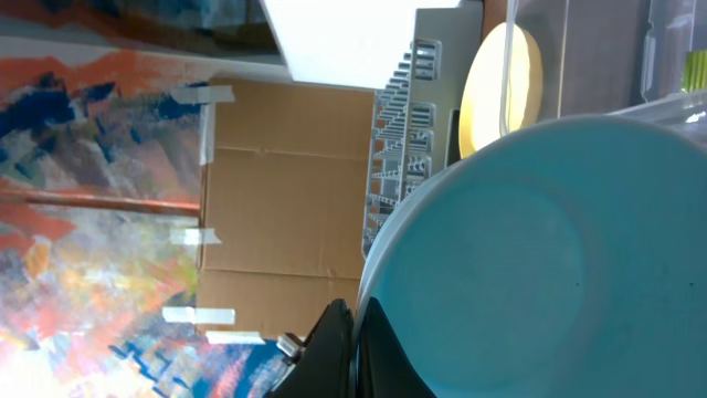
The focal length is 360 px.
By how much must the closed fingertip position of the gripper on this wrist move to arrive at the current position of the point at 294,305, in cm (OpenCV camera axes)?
(-17.8, 31.2, 105.3)

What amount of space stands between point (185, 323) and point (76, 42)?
928 mm

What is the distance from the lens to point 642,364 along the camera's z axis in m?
0.124

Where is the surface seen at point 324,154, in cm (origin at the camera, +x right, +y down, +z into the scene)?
(-8.0, -13.4, 111.5)

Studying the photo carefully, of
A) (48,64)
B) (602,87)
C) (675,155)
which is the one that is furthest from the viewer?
(48,64)

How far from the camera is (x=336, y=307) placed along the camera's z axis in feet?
0.291

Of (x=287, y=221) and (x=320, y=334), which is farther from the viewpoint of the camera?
(x=287, y=221)

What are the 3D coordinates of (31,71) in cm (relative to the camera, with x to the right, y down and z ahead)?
(-96.8, -38.3, 108.0)

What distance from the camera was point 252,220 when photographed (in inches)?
44.20

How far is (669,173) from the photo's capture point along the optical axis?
10.4 centimetres

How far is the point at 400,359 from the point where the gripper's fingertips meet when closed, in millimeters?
29

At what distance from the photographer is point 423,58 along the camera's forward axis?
1.746 feet

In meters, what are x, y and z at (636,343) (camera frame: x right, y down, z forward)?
(0.102, 0.052, 0.126)

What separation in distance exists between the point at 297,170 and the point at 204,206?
1.018 ft

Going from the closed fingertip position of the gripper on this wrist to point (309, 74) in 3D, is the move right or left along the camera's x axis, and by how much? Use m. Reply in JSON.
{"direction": "left", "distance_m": 0.116}

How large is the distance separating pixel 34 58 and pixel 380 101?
105.7 cm

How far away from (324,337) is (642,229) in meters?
0.114

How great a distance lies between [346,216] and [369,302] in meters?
1.042

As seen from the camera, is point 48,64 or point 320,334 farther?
point 48,64

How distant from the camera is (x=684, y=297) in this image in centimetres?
11.8

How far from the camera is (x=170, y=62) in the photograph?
1.086m

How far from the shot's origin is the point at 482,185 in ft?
0.398

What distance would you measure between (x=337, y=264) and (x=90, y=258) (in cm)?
77.8

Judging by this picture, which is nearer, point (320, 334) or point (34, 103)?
point (320, 334)

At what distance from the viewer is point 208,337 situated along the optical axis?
1148 millimetres

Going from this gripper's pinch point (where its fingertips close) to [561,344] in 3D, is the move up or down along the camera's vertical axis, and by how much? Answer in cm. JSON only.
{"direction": "down", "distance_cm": 2.3}

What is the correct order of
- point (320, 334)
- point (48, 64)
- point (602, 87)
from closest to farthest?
point (320, 334) → point (602, 87) → point (48, 64)
